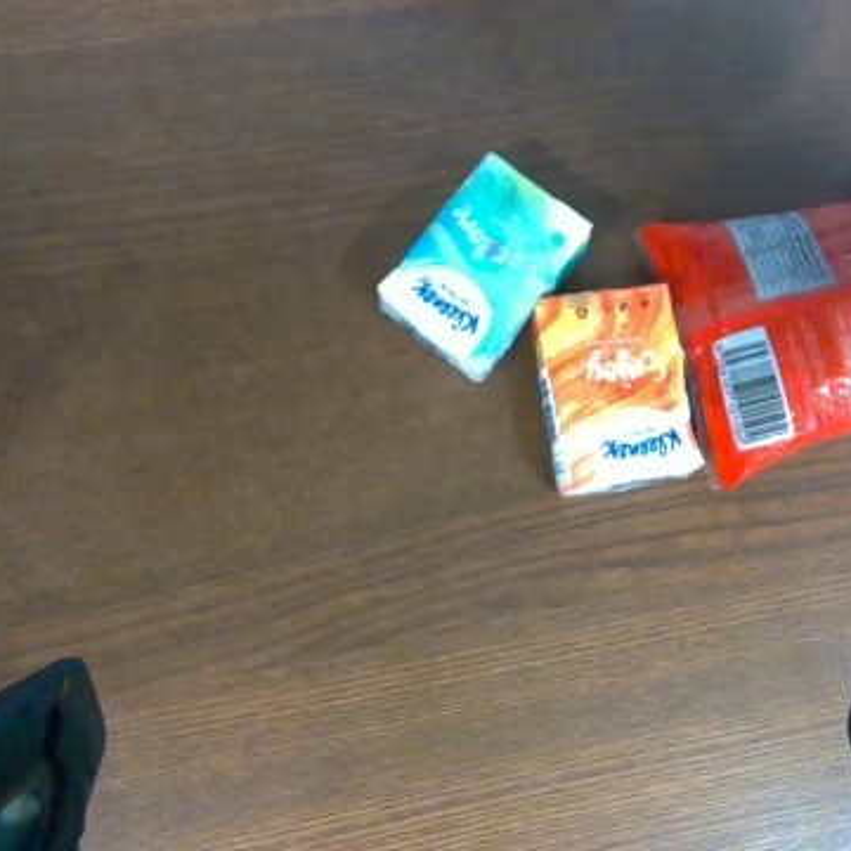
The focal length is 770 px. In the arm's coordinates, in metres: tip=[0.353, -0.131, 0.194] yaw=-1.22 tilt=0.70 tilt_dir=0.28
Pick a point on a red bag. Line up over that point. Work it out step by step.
Red bag: pixel (835, 355)
Where the gripper would land: (442, 645)
Error right in the image: about 0.145 m
Error up in the image: about 0.109 m
Image right, in the arm's axes = (cos(yaw), sin(yaw)) = (cos(-1.22), sin(-1.22)) = (0.344, -0.939)
Image up, in the arm's axes = (-sin(yaw), cos(yaw)) = (0.939, 0.344)
Move = error right * image right + error up * image up = 0.145 * (0.344, -0.939) + 0.109 * (0.939, 0.344) = (0.152, -0.099) m
Target = tip + move = (0.353, -0.131) + (0.152, -0.099) = (0.505, -0.230) m
Length of the move = sqrt(0.152^2 + (-0.099)^2) = 0.181 m
Already lined up (within 0.02 m)? 0.181 >= 0.02, so no
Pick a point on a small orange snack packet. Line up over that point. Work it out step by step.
Small orange snack packet: pixel (608, 339)
Where the gripper would land: (442, 645)
Error right in the image: about 0.060 m
Error up in the image: about 0.114 m
Image right, in the arm's axes = (cos(yaw), sin(yaw)) = (cos(-1.22), sin(-1.22)) = (0.344, -0.939)
Image up, in the arm's axes = (-sin(yaw), cos(yaw)) = (0.939, 0.344)
Move = error right * image right + error up * image up = 0.060 * (0.344, -0.939) + 0.114 * (0.939, 0.344) = (0.128, -0.017) m
Target = tip + move = (0.353, -0.131) + (0.128, -0.017) = (0.481, -0.148) m
Length of the move = sqrt(0.128^2 + (-0.017)^2) = 0.129 m
Already lined up (within 0.02 m)? 0.129 >= 0.02, so no
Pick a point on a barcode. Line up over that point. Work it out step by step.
Barcode: pixel (745, 353)
Where the gripper would land: (442, 645)
Error right in the image: about 0.111 m
Error up in the image: about 0.109 m
Image right, in the arm's axes = (cos(yaw), sin(yaw)) = (cos(-1.22), sin(-1.22)) = (0.344, -0.939)
Image up, in the arm's axes = (-sin(yaw), cos(yaw)) = (0.939, 0.344)
Move = error right * image right + error up * image up = 0.111 * (0.344, -0.939) + 0.109 * (0.939, 0.344) = (0.141, -0.067) m
Target = tip + move = (0.353, -0.131) + (0.141, -0.067) = (0.494, -0.198) m
Length of the move = sqrt(0.141^2 + (-0.067)^2) = 0.156 m
Already lined up (within 0.02 m)? 0.156 >= 0.02, so no
